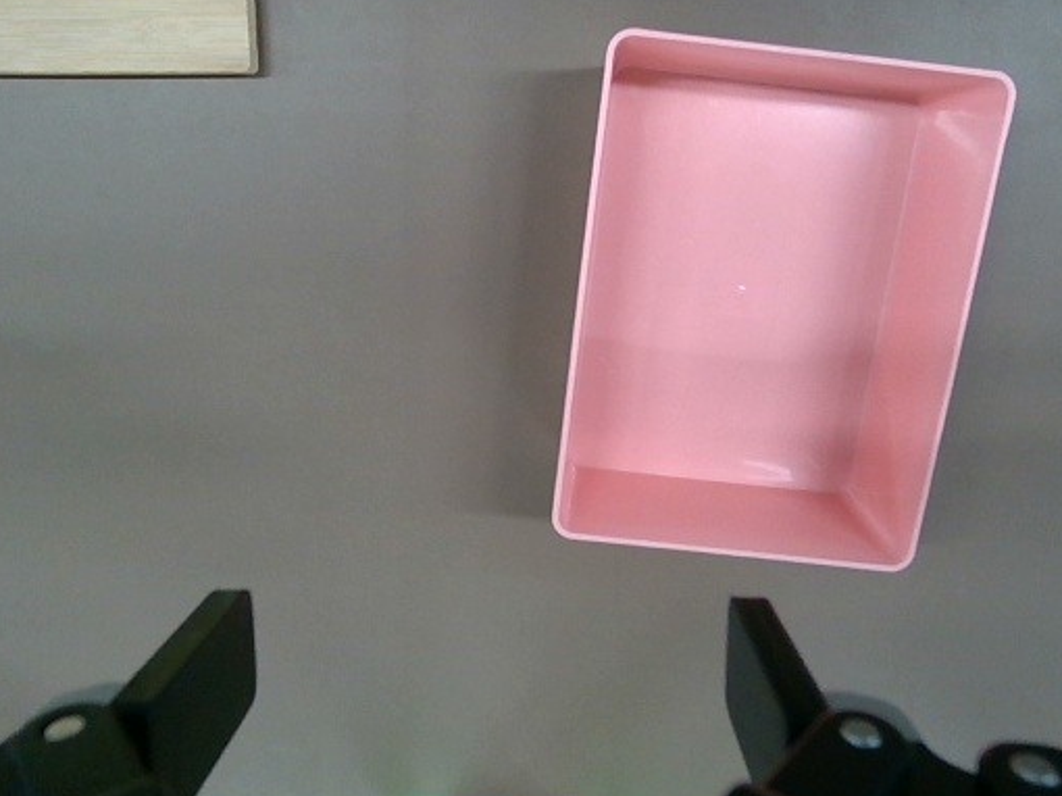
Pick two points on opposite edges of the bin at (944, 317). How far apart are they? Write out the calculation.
True size: about 26.0 cm
Edge pixels: (579, 281), (965, 327)
Size in pixels = sqrt((965 - 579)^2 + (327 - 281)^2) = 389 px
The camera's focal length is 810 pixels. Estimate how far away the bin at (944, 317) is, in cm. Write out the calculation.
Distance from the camera = focal length * true size / size in pixels = 810 * 26.0 / 389 = 54.1 cm
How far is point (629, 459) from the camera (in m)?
0.626
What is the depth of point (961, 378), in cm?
60.8
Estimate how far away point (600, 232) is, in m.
0.590
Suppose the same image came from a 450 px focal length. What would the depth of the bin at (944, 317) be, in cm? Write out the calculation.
Distance from the camera = focal length * true size / size in pixels = 450 * 26.0 / 389 = 30.1 cm
